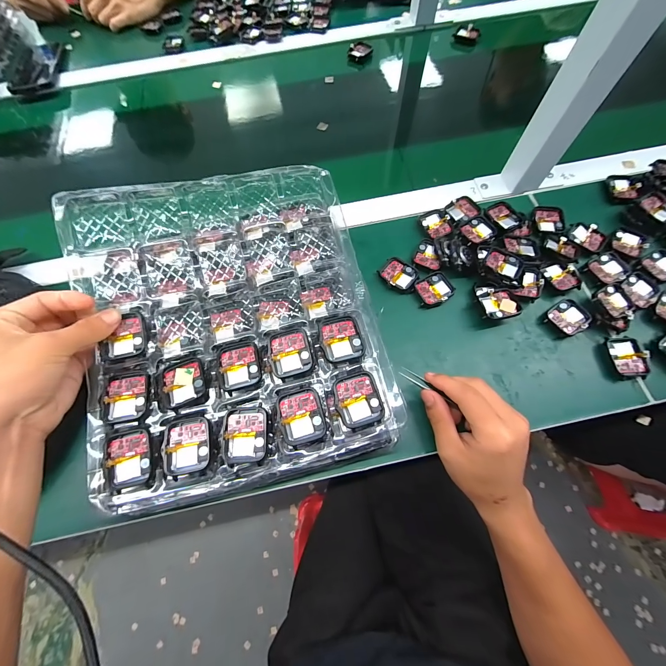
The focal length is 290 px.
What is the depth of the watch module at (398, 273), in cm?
36.7
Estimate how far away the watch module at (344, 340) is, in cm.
26.9
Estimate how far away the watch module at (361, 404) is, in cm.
24.9
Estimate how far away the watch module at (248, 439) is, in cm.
24.3
